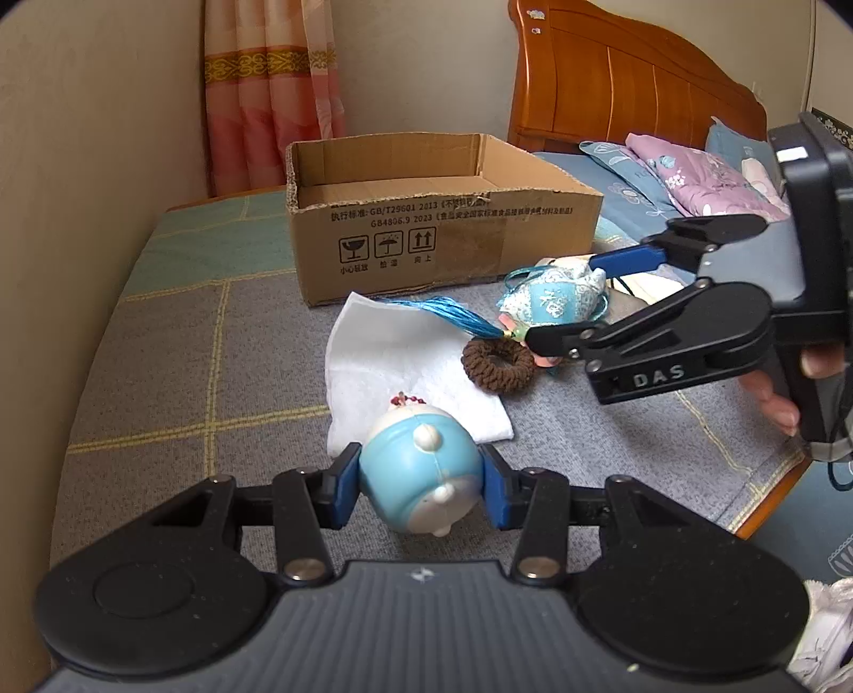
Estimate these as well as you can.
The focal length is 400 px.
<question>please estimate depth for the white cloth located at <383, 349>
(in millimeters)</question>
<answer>About 241 mm from the camera.</answer>
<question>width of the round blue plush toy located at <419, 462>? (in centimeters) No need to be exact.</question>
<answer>Best guess: 4 cm.</answer>
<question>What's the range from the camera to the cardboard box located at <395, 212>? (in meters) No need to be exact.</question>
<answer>Close to 0.25 m.</answer>
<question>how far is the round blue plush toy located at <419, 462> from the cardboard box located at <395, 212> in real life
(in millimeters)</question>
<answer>Just about 185 mm.</answer>
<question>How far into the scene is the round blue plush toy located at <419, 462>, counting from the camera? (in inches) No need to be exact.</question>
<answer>Around 5 in.</answer>
